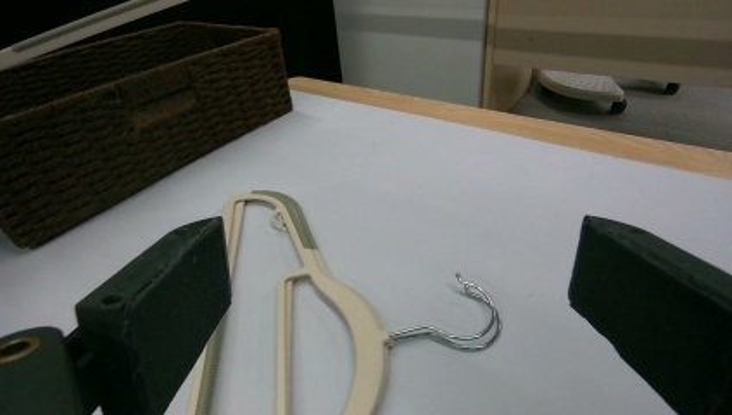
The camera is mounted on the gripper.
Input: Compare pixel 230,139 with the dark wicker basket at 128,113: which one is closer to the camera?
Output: dark wicker basket at 128,113
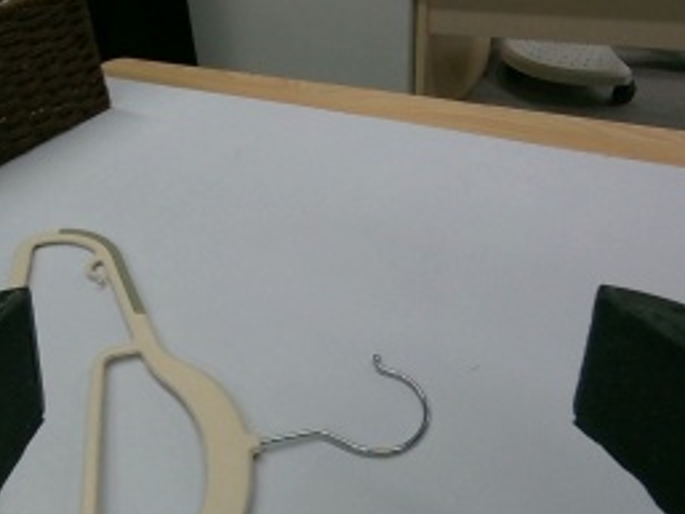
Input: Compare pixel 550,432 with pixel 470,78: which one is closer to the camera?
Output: pixel 550,432
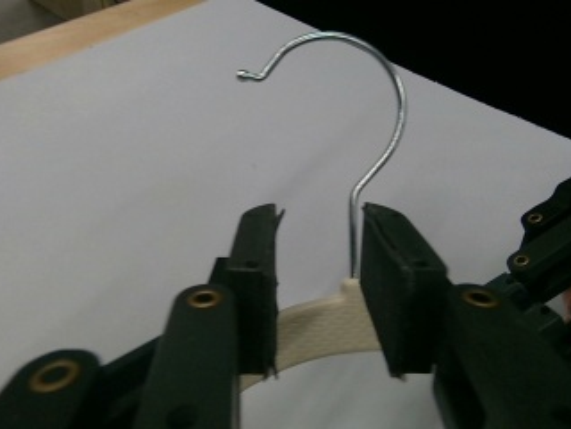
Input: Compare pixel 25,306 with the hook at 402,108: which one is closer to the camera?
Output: pixel 25,306
